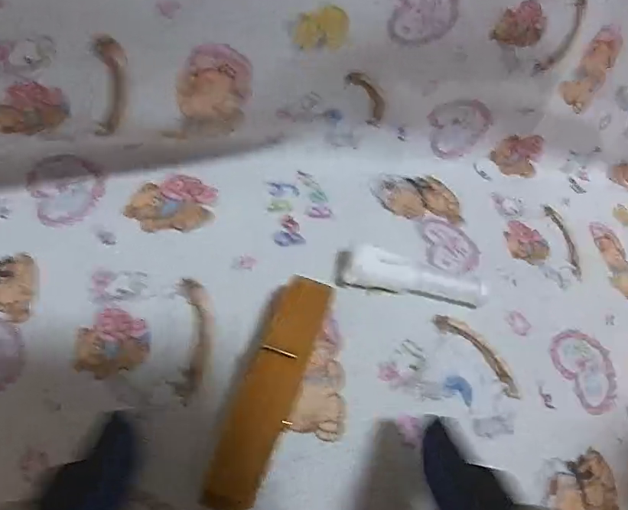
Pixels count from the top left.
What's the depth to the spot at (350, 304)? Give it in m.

Somewhere near 0.155 metres.

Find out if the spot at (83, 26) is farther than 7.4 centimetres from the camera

yes

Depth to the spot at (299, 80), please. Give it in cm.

Roughly 15.2 centimetres.

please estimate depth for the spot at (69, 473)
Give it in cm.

I'd say 7.5 centimetres.

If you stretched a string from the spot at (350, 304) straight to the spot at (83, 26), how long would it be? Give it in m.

Somewhere around 0.119 metres.

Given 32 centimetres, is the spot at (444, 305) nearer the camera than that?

yes

